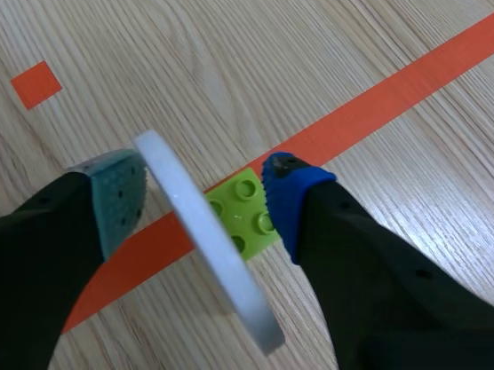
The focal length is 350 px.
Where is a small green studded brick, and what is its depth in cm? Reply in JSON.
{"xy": [244, 210], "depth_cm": 15.4}
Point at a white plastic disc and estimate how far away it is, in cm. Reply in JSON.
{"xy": [204, 238], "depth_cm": 7.3}
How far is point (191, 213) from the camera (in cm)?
7.4
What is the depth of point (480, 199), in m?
0.17
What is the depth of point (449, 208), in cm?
16.7
